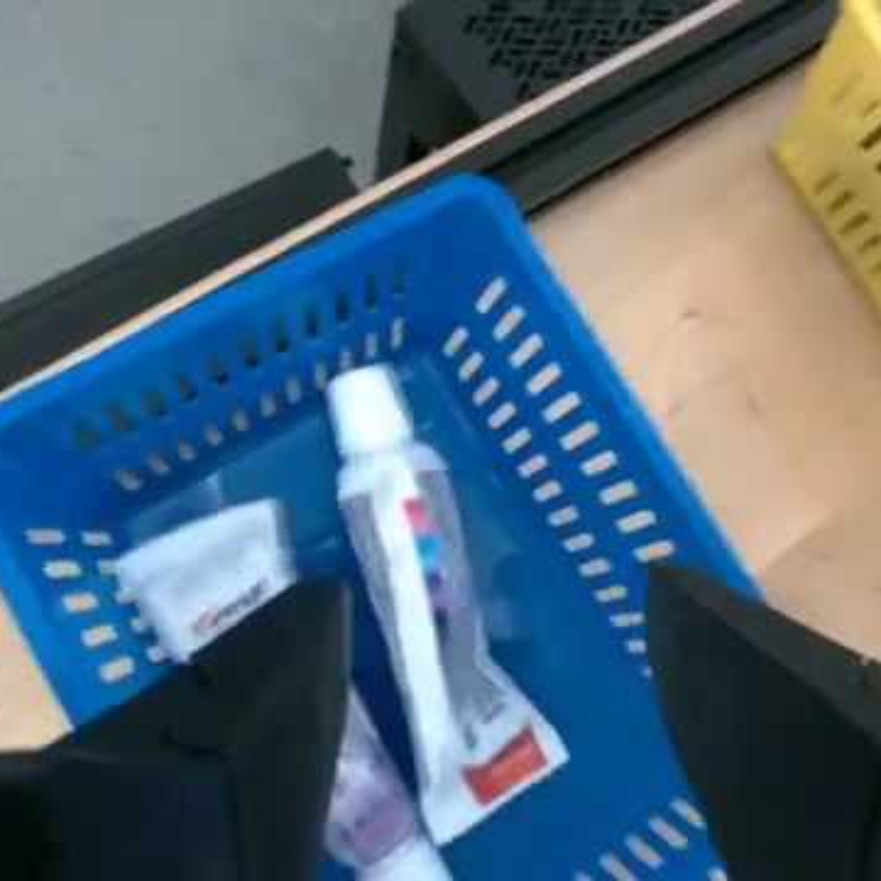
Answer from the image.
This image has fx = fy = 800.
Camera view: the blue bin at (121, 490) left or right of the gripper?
Left.
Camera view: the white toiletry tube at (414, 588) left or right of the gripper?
Left.
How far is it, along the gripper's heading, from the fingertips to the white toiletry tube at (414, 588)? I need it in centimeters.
Roughly 5.1 cm.
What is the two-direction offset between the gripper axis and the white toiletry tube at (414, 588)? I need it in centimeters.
Left by 1.1 cm and down by 3.0 cm.
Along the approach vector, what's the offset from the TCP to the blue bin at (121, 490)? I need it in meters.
Roughly 0.062 m.
